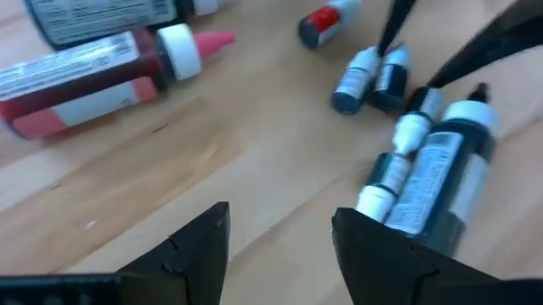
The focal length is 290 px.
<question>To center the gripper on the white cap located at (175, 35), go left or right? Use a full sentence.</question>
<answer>The white cap located at (175, 35) is positioned to the gripper's left.</answer>
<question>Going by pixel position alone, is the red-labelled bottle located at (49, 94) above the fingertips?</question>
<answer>Yes.</answer>
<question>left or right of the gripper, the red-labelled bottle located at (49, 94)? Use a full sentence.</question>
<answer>Horizontally, the red-labelled bottle located at (49, 94) is offset from the gripper to the left.</answer>
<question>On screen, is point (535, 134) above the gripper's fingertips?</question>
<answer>Yes.</answer>
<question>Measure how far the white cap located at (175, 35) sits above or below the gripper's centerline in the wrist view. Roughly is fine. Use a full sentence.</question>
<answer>On the wrist cam picture, the white cap located at (175, 35) is away from where the fingers aim, vertically, by 0.07 m up.</answer>
